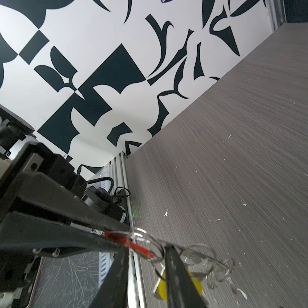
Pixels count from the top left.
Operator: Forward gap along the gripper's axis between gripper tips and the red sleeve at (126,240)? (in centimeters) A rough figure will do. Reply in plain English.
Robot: That'd be 2cm.
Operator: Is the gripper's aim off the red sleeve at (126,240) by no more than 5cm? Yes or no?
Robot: Yes.
